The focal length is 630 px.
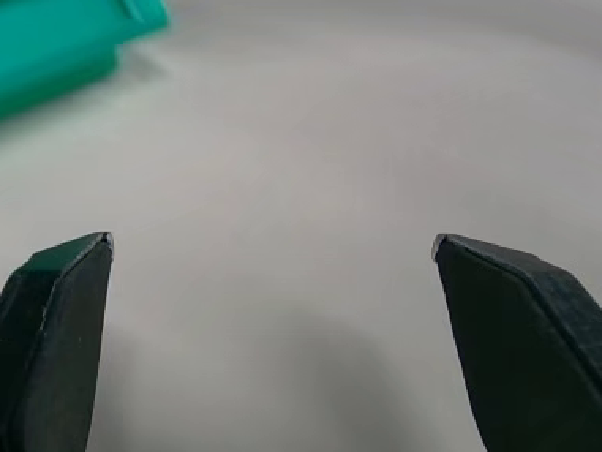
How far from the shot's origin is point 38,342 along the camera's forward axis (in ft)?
0.21

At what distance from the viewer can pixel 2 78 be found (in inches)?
7.33

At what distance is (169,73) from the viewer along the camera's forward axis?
24.4 cm

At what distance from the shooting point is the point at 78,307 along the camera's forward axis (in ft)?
0.26

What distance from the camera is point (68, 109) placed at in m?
0.22

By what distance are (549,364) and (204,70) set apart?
0.20 meters

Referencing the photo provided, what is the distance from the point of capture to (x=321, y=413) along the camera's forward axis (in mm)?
128

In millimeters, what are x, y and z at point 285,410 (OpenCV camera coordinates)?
(-4, 38, 130)

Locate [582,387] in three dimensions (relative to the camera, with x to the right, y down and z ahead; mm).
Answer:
(29, 17, 69)

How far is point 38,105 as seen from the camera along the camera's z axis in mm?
224

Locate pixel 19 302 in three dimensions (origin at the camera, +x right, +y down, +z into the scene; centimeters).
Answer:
(-3.3, 0.9, 7.0)

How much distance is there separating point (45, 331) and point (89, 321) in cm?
1.9

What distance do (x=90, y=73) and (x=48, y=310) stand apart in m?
0.18

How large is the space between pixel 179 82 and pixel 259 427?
15.2 cm

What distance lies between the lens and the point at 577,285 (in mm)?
81

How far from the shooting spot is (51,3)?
19.5 cm
